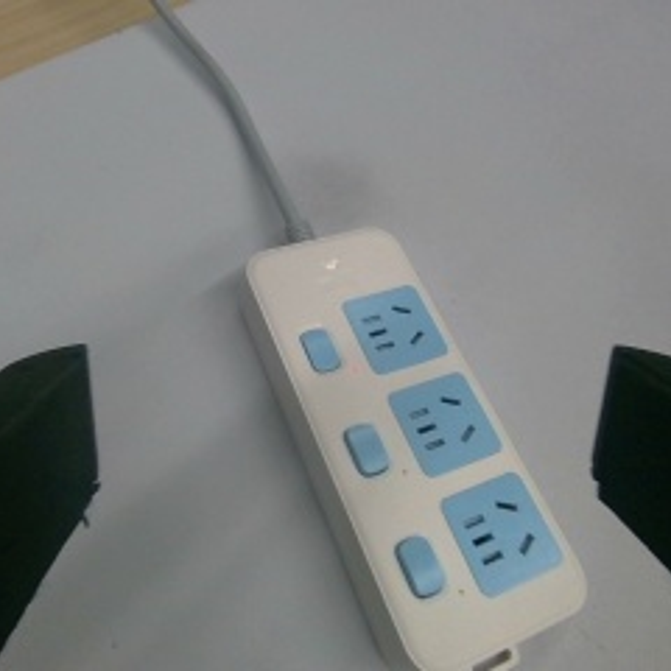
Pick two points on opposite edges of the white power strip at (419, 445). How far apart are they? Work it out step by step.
Real size ≈ 7.2 cm
Edge pixels: (316, 487), (493, 416)
Size in pixels = √((493 − 316)² + (487 − 416)²) = 191 px
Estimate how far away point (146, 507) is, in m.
0.222
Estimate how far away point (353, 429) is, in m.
0.216
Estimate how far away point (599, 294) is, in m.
0.308
